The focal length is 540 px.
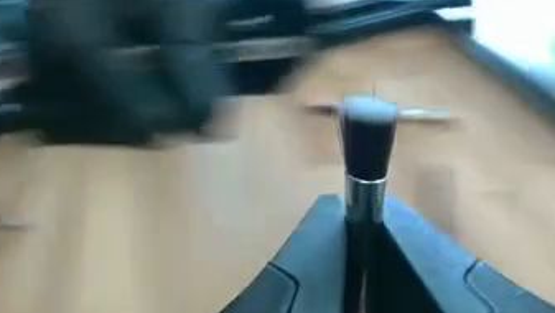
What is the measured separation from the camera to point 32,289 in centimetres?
40.0

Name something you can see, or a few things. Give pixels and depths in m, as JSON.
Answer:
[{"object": "slim makeup brush", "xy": [366, 139], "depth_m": 0.088}]

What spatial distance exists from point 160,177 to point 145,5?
0.277m

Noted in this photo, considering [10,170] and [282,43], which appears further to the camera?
[10,170]

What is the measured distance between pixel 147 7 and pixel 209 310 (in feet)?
0.696

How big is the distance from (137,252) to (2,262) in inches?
4.27

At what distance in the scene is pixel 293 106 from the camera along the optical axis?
53.1 cm

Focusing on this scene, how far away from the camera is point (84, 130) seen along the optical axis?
0.199 metres

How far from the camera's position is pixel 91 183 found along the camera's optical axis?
1.605ft

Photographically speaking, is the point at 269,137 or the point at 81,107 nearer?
the point at 81,107

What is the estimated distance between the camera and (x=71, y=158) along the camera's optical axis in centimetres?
52.7

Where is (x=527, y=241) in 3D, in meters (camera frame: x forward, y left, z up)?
(0.349, -0.167, -0.057)

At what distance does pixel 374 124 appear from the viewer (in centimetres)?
8.6

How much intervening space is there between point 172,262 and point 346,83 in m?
0.261

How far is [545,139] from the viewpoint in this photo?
42.5 cm

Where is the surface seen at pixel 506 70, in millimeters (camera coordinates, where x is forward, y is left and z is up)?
(500, -221, 84)

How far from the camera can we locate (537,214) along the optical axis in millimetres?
365

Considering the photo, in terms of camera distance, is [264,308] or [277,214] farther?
[277,214]
